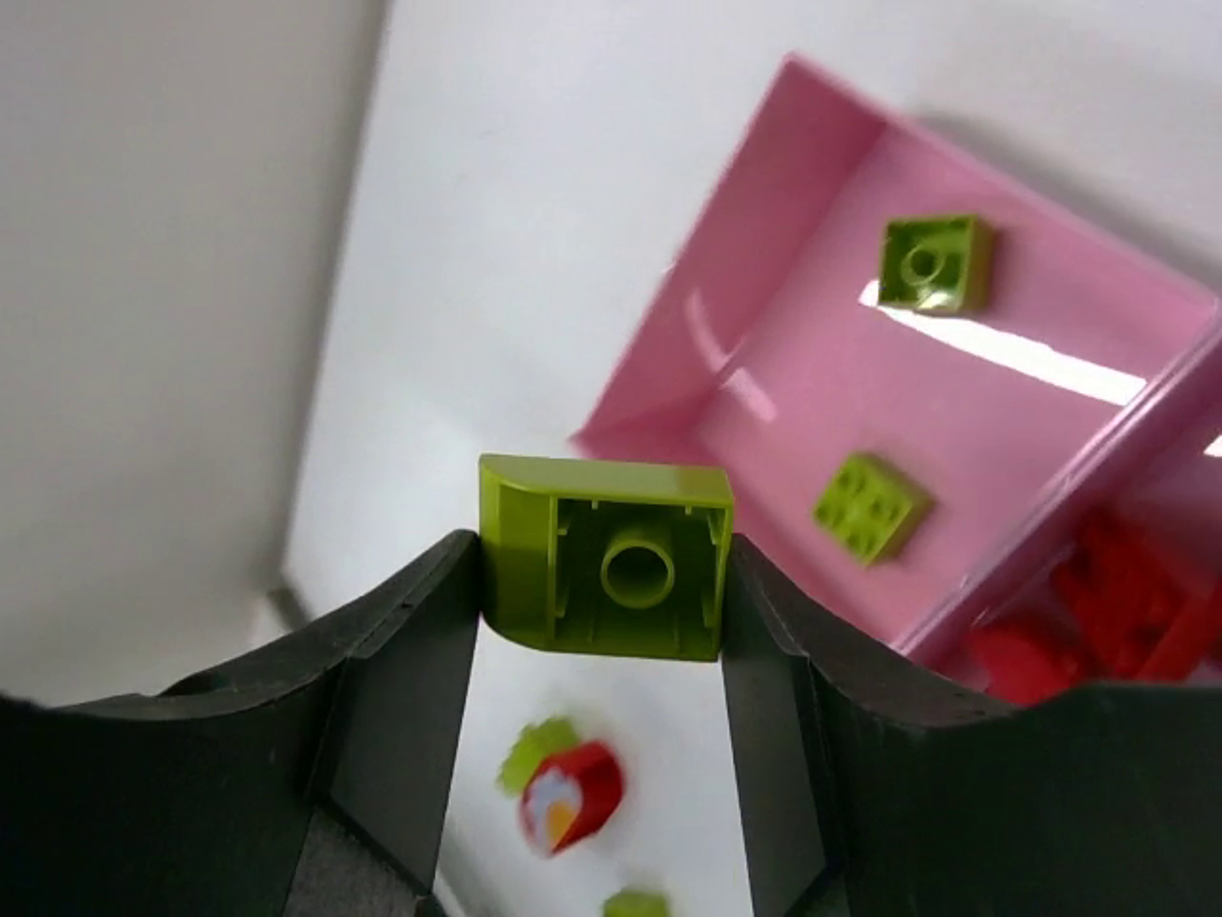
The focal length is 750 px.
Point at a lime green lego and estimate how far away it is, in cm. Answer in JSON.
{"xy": [871, 507], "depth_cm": 27.3}
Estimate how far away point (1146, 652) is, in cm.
19.5
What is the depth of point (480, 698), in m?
0.50
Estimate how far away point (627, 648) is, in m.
0.14
